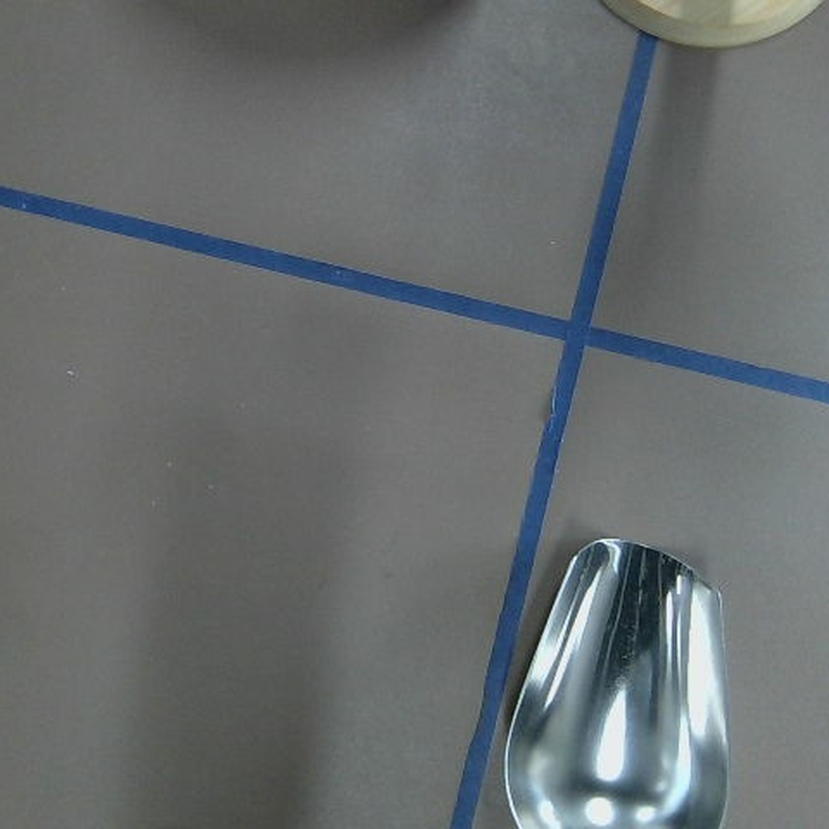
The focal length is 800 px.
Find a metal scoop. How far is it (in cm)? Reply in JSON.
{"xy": [619, 733], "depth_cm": 36.4}
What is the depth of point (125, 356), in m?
0.403
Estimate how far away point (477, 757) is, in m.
0.387
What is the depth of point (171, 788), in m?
0.388
